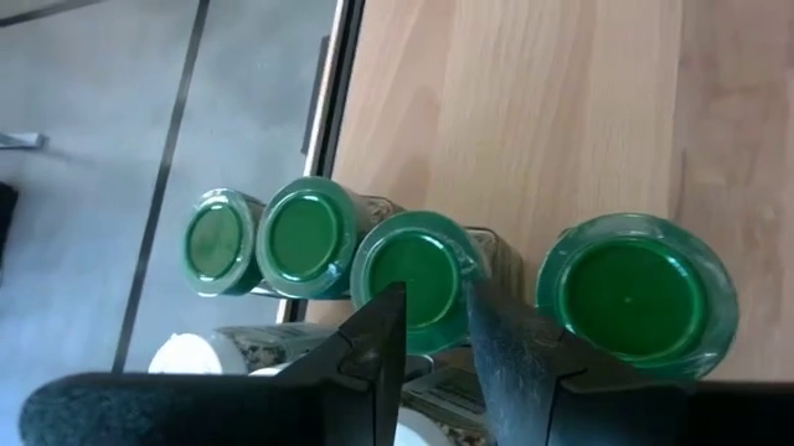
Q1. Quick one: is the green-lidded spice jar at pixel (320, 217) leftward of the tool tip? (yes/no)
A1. yes

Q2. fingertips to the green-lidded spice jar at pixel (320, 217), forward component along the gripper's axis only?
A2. About 4 centimeters along the axis.

